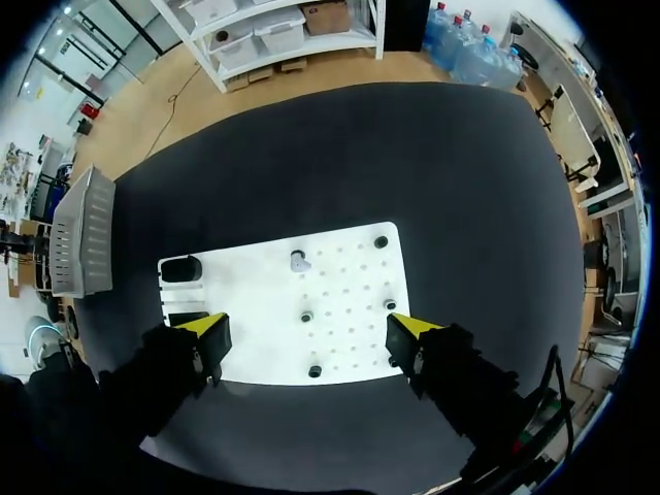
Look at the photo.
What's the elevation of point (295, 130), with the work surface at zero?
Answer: 0.000 m
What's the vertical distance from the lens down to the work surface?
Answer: 0.214 m
